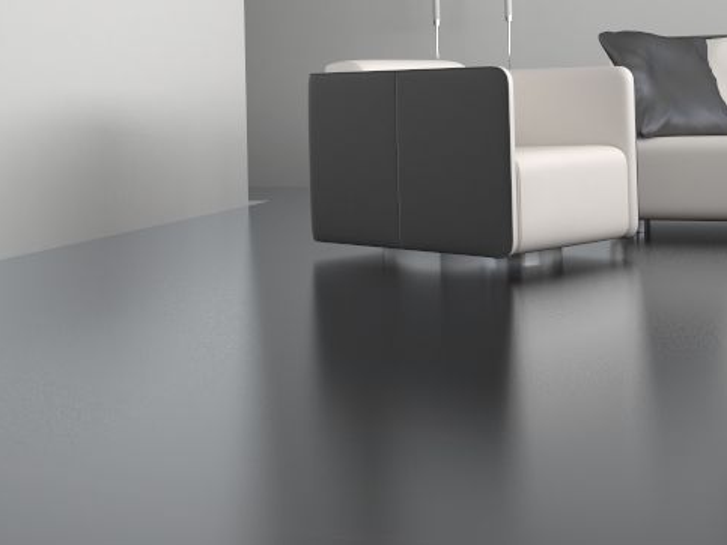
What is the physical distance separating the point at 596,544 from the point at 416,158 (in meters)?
2.79

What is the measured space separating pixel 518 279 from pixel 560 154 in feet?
1.72

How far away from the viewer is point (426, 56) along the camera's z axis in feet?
26.6

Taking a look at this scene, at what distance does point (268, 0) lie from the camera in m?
8.38

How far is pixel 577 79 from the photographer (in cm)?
487

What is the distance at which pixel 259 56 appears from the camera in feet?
27.7

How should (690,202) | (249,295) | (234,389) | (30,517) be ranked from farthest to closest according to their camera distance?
1. (690,202)
2. (249,295)
3. (234,389)
4. (30,517)

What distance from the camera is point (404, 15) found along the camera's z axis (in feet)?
26.7

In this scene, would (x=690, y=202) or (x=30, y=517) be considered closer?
(x=30, y=517)

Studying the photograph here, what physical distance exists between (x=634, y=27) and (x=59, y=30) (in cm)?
383

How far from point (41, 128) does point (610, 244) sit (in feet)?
7.22

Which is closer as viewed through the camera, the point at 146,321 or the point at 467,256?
the point at 146,321

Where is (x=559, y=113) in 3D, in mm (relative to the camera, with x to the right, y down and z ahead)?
(716, -584, 4941)

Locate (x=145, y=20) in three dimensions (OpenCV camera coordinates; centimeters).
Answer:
(-98, -113, 585)

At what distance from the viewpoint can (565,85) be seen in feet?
16.1

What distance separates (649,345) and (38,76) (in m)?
2.80

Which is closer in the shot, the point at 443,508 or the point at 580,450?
the point at 443,508

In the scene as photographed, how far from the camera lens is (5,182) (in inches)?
190

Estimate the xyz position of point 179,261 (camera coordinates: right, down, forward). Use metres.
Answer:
(-0.65, -0.04, 4.73)

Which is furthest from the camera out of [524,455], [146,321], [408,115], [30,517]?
[408,115]

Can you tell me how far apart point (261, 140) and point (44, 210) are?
11.6ft

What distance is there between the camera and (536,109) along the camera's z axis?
500 cm

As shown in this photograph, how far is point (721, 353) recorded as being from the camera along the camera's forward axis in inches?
120
